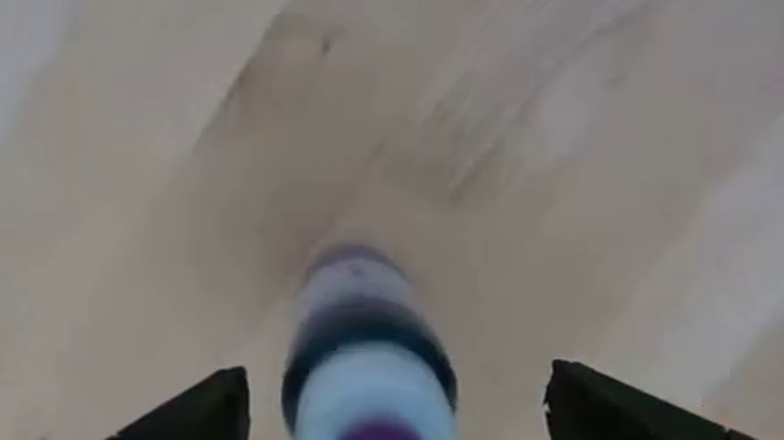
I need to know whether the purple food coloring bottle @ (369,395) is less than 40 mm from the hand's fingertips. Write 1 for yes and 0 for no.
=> 1
